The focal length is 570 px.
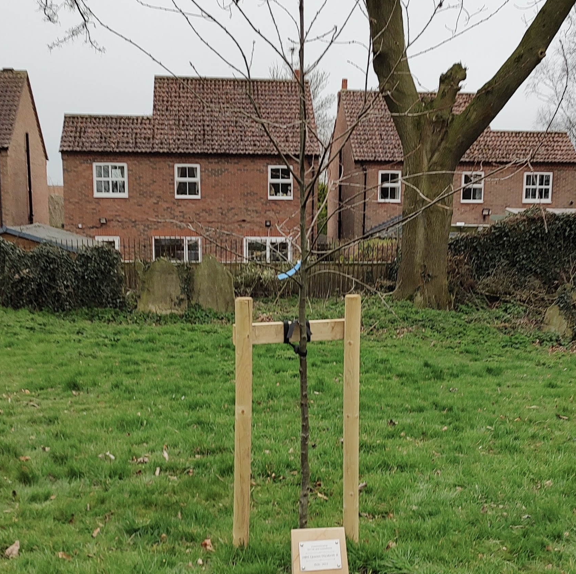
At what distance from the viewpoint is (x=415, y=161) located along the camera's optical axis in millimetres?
10876

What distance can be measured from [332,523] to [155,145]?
20.7 metres

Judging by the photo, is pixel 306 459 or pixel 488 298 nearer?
pixel 306 459

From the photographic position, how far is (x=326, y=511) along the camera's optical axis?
409 centimetres

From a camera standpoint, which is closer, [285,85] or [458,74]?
[458,74]

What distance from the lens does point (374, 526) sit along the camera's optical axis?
151 inches

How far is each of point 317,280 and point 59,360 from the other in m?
6.49

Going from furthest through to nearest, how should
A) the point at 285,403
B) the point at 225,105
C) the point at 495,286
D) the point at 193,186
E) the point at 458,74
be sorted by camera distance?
1. the point at 193,186
2. the point at 495,286
3. the point at 458,74
4. the point at 285,403
5. the point at 225,105

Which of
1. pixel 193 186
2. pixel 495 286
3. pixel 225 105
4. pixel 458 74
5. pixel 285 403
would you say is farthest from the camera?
pixel 193 186

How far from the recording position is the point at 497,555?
139 inches

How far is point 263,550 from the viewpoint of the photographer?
141 inches

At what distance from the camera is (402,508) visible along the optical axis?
4069 mm

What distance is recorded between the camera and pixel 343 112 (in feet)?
84.9

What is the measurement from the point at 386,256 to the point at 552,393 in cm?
861

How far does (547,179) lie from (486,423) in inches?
878

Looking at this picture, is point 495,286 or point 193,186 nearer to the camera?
point 495,286

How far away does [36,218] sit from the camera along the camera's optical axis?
28385mm

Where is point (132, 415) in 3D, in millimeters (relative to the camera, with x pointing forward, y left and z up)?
(5904, 1495, -1242)

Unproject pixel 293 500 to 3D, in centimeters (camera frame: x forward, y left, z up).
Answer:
(425, -6, -152)

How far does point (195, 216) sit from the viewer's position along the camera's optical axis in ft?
74.7

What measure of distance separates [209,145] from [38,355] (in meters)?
15.8

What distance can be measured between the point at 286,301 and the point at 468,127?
216 inches

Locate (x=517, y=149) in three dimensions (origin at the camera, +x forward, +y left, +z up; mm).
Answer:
(24026, -10149, 6109)
